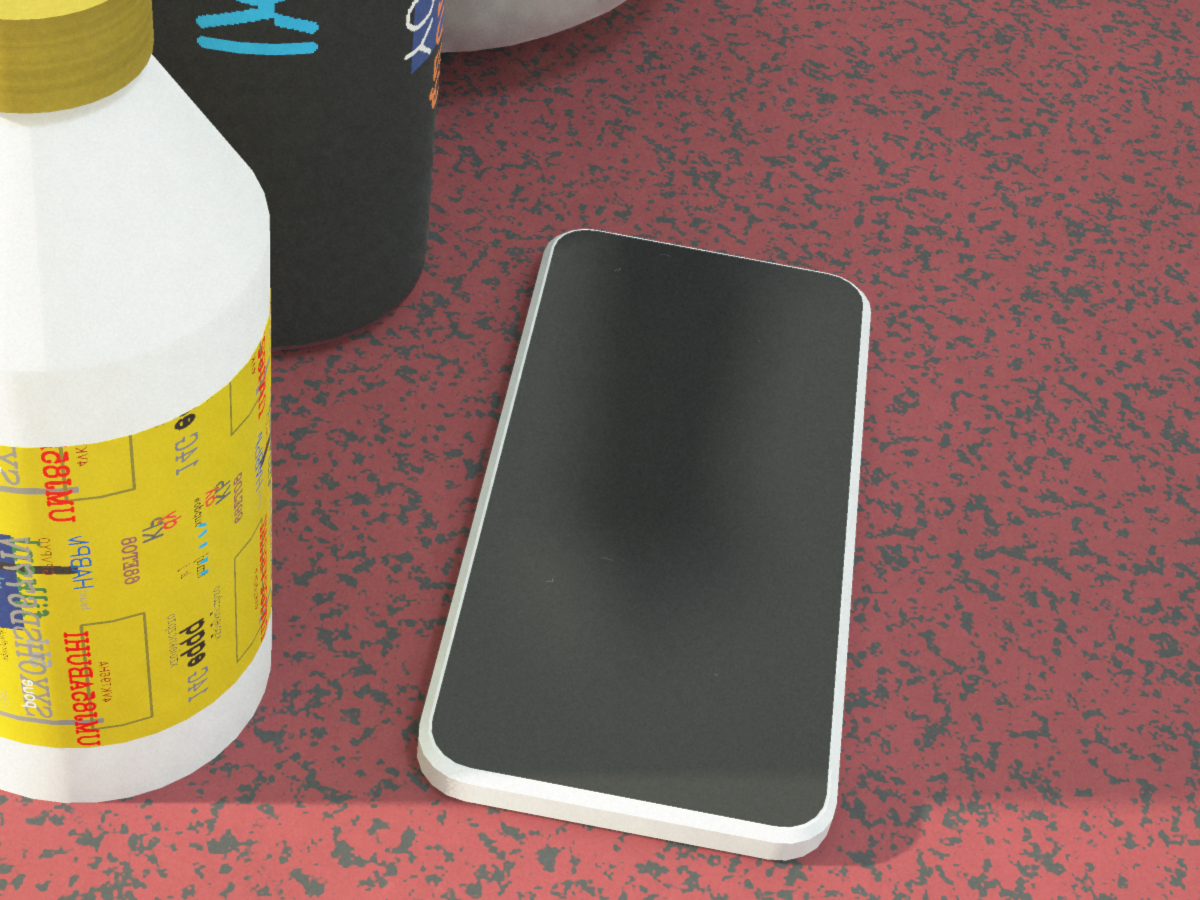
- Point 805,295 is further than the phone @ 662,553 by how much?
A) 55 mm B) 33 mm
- A
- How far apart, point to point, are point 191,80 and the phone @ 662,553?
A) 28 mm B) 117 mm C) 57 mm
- B
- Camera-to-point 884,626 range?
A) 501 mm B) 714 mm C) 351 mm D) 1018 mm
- C
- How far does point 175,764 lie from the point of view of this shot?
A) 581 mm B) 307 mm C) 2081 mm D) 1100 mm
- B
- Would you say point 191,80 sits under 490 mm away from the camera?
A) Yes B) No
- A
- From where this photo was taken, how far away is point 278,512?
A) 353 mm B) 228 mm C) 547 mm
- A
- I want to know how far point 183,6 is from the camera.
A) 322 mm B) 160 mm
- A
